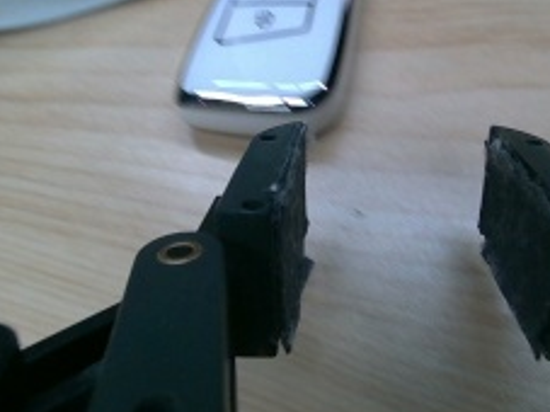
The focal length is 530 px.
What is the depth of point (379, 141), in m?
0.133
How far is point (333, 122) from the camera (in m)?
0.136
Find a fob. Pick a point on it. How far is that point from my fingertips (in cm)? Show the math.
Where the fingertips would meet: pixel (394, 180), depth ≈ 11.2 cm
Fob: pixel (265, 66), depth ≈ 12.6 cm
Forward = object depth − fingertip depth = 12.6 − 11.2 = 1.4 cm
Right of the fingertips ≈ -3.0 cm
Down from the fingertips ≈ -2.6 cm
Total distance = √(forward² + right² + down²) = √(1.4² + (-3.0)² + (-2.6)²) = 4.2 cm
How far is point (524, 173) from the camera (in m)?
0.083
